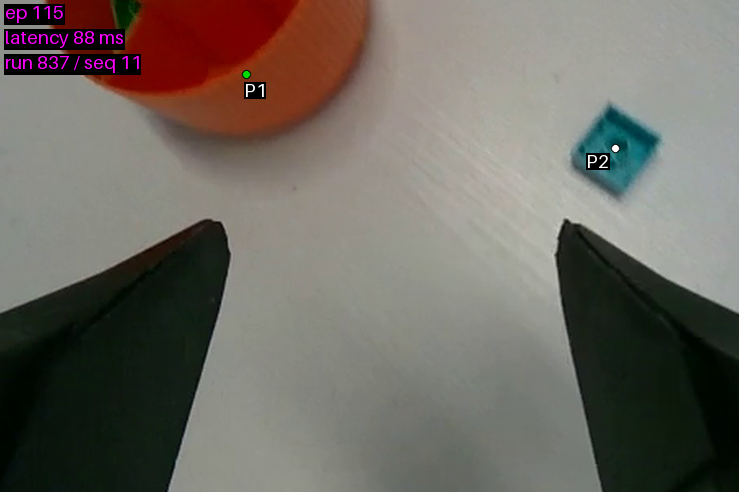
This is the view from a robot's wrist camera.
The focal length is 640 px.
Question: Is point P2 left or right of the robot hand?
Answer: Pretty sure it's right.

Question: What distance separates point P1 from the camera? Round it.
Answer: It's roughly 29 cm from the lens.

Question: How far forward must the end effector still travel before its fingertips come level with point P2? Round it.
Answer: Point P2 is 13 cm ahead.

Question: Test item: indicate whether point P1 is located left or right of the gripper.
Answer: Left, that's it.

